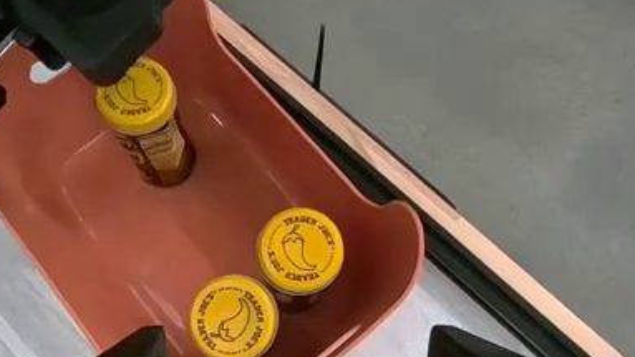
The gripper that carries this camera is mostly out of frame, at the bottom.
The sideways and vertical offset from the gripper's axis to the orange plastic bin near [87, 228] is 143 mm left and 75 mm down.
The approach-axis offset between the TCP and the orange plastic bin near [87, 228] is 316 mm.
